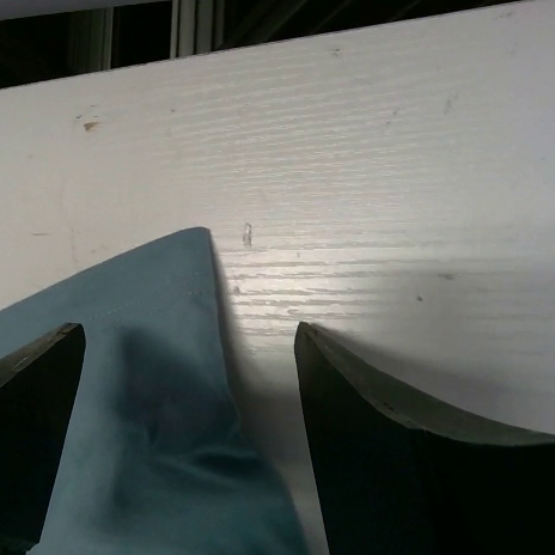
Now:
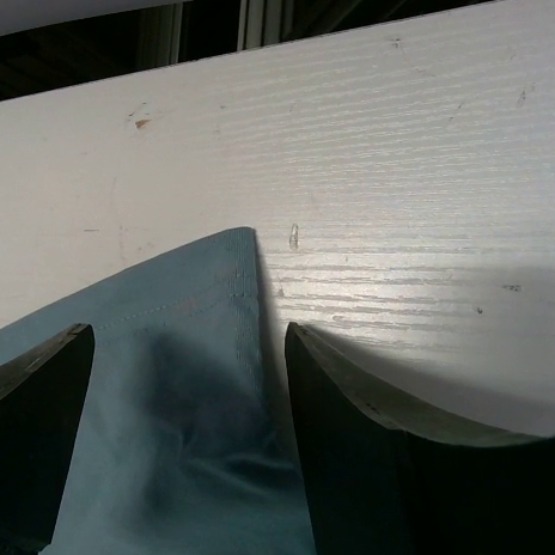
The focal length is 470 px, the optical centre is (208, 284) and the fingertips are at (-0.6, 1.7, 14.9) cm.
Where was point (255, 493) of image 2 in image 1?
[222, 484]
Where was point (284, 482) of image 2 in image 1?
[249, 471]
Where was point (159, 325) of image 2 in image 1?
[117, 326]
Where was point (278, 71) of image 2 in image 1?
[226, 76]
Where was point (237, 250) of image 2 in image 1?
[193, 250]
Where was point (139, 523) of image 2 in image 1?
[106, 522]
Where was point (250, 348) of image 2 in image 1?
[212, 344]
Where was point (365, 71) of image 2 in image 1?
[308, 78]
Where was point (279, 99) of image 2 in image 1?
[228, 104]
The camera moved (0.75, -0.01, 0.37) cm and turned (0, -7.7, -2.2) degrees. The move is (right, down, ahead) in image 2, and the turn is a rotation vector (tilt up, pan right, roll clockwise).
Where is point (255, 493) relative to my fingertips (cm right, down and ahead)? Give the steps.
Same point in image 1: (222, 484)
Lens distortion: small
With the camera's turn undone = (222, 484) rotated by (0, 7.7, 2.2) degrees = (278, 488)
Parallax in x = 278 - 255 = 23 px
Pixels from centre = 278 - 208 = 70 px
Depth = (focal length × move right - pixels from centre × move ahead) / parallax = (470 × 0.75 - 70 × 0.37) / 23 = (352.5 - 25.9) / 23 = 326.6 / 23 = 14.2 cm
Right of the camera = (x - centre x) × depth / focal length = (255 - 208) × 14.2 / 470 = 1.4 cm
Down from the camera = (y - centre y) × depth / focal length = (493 - 284) × 14.2 / 470 = 6.3 cm
Offset = (right, down, depth) - fingertips = (1.4, 6.3, 14.2) - (-0.6, 1.7, 14.9) = (2.0, 4.6, -0.7) cm
Would closing now pinch that exact spot? no
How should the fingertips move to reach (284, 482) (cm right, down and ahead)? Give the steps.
Same point in image 1: (249, 471)
Lens distortion: small
With the camera's turn undone = (249, 471) rotated by (0, 7.7, 2.2) degrees = (306, 477)
Parallax in x = 306 - 284 = 22 px
Pixels from centre = 306 - 208 = 98 px
Depth = (focal length × move right - pixels from centre × move ahead) / parallax = (470 × 0.75 - 98 × 0.37) / 22 = (352.5 - 36.26) / 22 = 316.24 / 22 = 14.4 cm
Right of the camera = (x - centre x) × depth / focal length = (284 - 208) × 14.4 / 470 = 2.3 cm
Down from the camera = (y - centre y) × depth / focal length = (482 - 284) × 14.4 / 470 = 6.1 cm
Offset = (right, down, depth) - fingertips = (2.3, 6.1, 14.4) - (-0.6, 1.7, 14.9) = (2.9, 4.4, -0.5) cm
Would closing now pinch that exact spot? no
